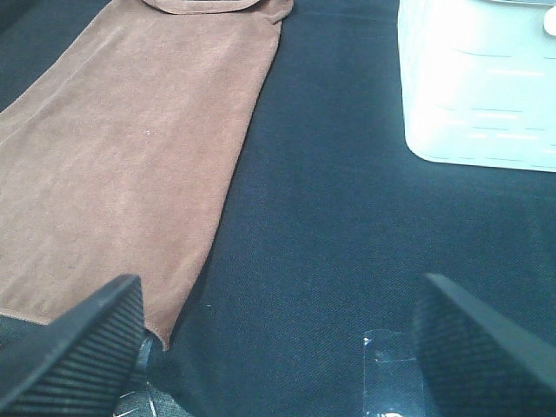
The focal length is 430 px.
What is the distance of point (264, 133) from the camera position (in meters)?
0.502

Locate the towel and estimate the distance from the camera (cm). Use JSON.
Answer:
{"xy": [122, 166], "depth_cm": 47.1}

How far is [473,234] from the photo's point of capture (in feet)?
1.360

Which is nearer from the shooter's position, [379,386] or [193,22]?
[379,386]

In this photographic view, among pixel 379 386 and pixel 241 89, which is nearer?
pixel 379 386

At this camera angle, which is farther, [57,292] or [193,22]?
[193,22]

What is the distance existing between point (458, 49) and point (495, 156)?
0.444 feet

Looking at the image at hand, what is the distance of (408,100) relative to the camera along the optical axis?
0.489 metres

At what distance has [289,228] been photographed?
0.420m

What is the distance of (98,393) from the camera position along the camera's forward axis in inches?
3.70

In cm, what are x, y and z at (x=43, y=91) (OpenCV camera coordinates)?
(-29.5, -12.8, 55.3)

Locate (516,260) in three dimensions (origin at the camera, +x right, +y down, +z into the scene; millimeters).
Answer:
(215, 60, 397)

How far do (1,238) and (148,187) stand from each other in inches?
5.57

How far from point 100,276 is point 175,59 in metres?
0.327

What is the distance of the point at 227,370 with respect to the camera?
34.0 centimetres

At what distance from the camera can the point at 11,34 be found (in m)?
0.632

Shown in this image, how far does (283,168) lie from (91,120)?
239 mm

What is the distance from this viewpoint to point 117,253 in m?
0.405
